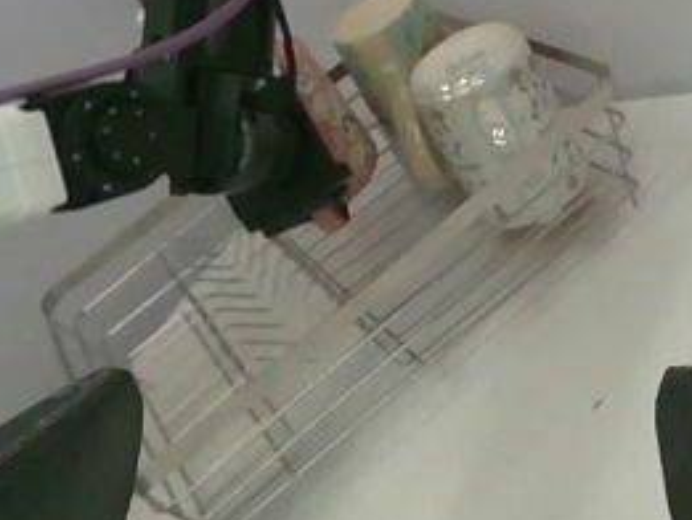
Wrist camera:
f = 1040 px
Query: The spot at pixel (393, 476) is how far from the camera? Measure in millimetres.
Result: Approx. 650 mm
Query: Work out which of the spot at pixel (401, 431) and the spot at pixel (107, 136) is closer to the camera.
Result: The spot at pixel (107, 136)
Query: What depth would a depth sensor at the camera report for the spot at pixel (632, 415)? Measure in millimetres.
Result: Approx. 581 mm
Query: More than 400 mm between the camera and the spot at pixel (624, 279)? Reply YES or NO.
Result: YES
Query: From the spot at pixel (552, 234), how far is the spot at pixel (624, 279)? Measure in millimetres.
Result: Approx. 84 mm
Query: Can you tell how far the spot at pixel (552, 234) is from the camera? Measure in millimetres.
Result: Approx. 739 mm
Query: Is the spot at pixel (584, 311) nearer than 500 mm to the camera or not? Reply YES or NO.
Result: NO
